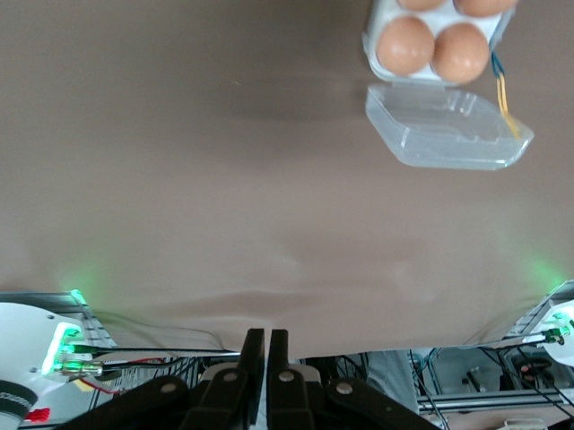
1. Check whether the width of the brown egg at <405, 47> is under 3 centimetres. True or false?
False.
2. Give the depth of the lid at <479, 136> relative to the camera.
26.6 centimetres.
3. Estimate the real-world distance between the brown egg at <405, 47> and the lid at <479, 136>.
8.8 centimetres.
